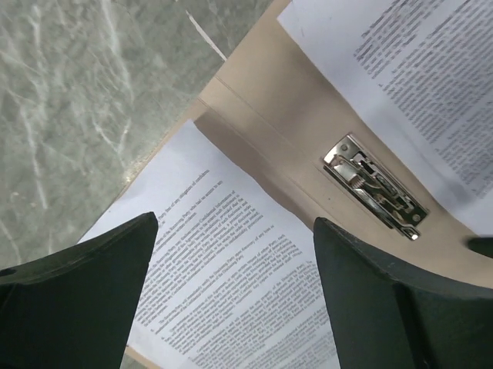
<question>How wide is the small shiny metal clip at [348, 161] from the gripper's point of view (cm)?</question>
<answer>Around 3.1cm, I'd say.</answer>
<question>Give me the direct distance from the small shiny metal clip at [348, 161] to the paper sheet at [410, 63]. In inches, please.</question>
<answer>Straight line: 3.2in.</answer>
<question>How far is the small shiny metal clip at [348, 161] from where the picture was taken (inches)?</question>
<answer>Looks like 9.3in.</answer>
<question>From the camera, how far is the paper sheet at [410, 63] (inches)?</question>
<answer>Looks like 8.5in.</answer>
